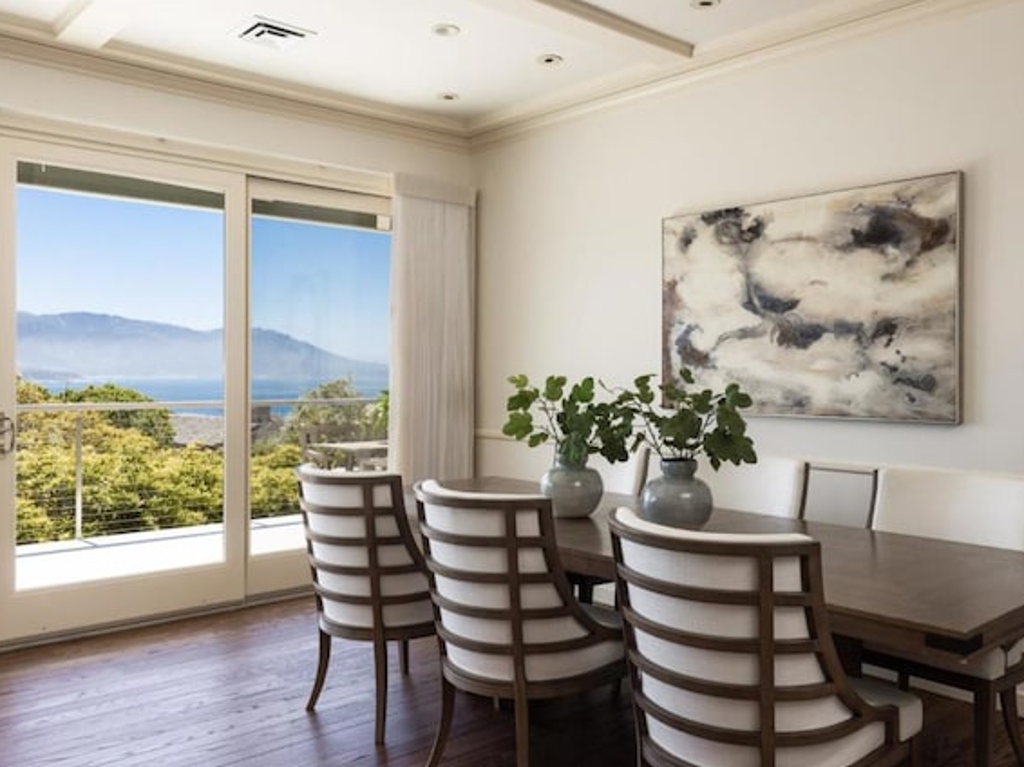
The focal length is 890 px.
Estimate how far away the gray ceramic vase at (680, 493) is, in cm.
282.4
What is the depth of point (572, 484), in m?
3.104
